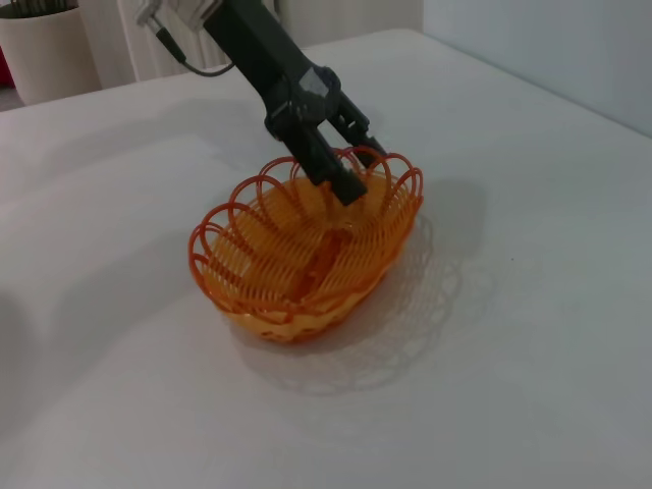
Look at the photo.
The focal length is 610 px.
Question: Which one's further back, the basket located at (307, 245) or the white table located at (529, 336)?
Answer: The basket is further away.

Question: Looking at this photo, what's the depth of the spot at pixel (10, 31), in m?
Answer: The camera is 1.514 m from the spot at pixel (10, 31).

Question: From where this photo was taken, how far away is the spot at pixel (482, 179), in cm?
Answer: 48.4 cm from the camera.

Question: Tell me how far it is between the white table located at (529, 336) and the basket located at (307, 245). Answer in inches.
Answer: 5.7 in or so.

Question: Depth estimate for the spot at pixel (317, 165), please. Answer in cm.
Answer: Around 38.3 cm.

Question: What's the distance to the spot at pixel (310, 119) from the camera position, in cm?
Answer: Somewhere near 37.2 cm.

